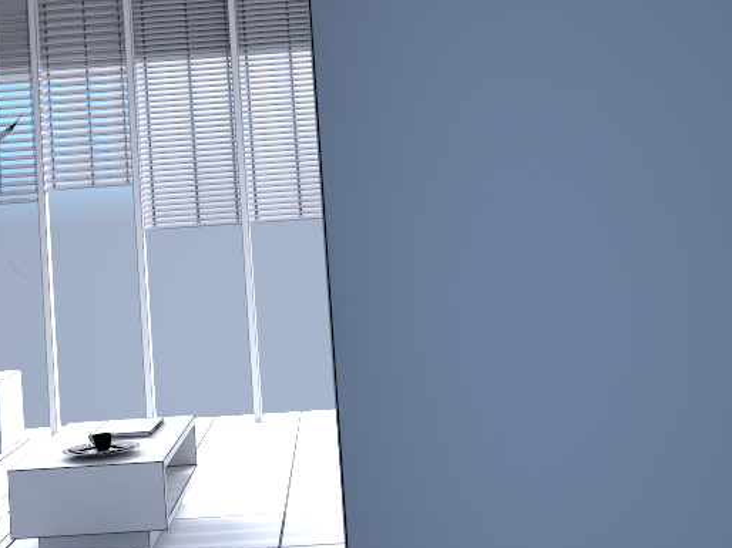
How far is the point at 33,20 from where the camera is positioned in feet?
27.6

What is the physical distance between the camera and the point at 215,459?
7358 mm

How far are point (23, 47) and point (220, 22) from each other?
4.55 feet

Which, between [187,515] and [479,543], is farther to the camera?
[187,515]

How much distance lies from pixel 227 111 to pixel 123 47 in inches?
33.7

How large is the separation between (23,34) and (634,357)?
7246 millimetres

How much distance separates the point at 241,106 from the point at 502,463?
6389 millimetres

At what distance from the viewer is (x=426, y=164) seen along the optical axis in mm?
2345

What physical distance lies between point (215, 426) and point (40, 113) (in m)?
2.44

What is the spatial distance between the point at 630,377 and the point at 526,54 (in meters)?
0.63

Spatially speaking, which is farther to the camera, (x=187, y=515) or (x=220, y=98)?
(x=220, y=98)

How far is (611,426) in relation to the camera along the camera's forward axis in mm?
2377

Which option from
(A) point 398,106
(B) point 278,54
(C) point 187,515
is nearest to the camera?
(A) point 398,106

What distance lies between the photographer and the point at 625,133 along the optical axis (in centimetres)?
235

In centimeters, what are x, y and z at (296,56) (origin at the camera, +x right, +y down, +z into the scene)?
(-48, -151, 858)

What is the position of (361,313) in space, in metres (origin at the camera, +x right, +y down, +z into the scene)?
(-0.01, 0.07, 2.35)

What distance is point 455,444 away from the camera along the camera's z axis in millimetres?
2370

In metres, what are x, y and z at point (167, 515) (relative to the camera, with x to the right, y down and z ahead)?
(-0.82, 0.99, 5.28)

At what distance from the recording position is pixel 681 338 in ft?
7.79

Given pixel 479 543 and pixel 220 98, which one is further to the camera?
pixel 220 98

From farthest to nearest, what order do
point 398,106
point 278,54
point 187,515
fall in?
point 278,54 > point 187,515 > point 398,106

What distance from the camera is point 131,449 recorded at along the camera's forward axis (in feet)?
17.8

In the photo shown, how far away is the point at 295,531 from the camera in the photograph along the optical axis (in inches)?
220
